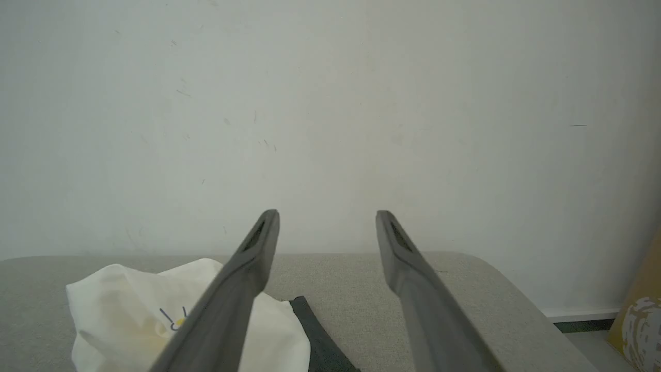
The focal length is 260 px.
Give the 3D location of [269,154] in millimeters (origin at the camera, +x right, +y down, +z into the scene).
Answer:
(-125, -65, 548)

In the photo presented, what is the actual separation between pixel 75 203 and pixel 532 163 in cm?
106.8

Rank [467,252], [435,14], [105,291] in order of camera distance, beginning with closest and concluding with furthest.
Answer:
[105,291] < [435,14] < [467,252]

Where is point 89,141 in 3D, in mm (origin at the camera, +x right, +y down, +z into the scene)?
(-539, -98, 560)

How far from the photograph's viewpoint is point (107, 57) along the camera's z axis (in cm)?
49.5

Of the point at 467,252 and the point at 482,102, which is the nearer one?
the point at 482,102

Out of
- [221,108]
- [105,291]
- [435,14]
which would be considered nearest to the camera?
[105,291]

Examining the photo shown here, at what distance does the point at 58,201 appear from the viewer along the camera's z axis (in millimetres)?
622

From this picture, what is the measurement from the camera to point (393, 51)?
0.458 meters

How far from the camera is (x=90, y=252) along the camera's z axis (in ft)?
2.203

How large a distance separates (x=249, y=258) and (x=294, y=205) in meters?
0.509

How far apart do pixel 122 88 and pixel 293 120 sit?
1.180 ft

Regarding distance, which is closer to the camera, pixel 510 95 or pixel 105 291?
pixel 105 291

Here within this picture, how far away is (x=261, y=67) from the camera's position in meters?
0.484

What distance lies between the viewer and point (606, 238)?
1.855 ft

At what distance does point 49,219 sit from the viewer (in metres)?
0.644

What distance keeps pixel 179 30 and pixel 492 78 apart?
0.593 meters

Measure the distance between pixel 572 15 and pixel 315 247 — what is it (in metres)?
0.678

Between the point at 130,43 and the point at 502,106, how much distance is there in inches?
28.72

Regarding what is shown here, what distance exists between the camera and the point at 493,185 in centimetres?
54.0

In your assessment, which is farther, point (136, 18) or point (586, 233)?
point (586, 233)

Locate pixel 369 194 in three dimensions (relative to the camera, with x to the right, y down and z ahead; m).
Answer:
(0.092, 0.021, 0.569)

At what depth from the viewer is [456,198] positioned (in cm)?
55.7
